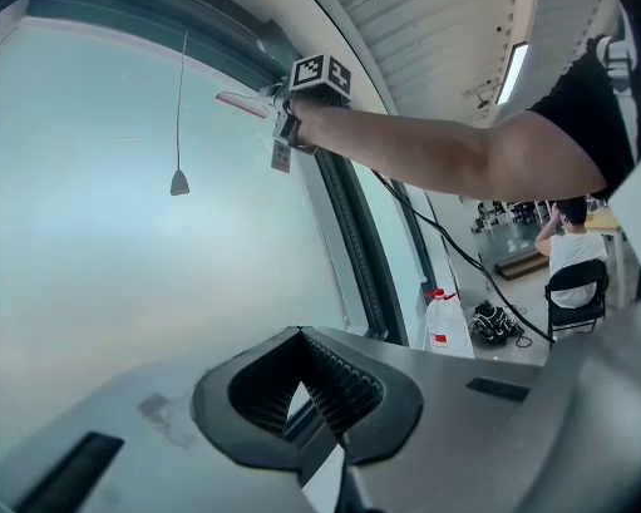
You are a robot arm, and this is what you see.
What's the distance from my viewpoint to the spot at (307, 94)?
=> 24.0 centimeters
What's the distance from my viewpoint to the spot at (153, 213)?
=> 18.6 centimeters
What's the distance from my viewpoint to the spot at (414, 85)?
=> 158.5 centimeters
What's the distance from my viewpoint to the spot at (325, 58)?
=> 19.6 centimeters
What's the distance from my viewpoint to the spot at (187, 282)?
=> 21.1 centimeters
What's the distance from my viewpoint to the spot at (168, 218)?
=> 20.3 centimeters
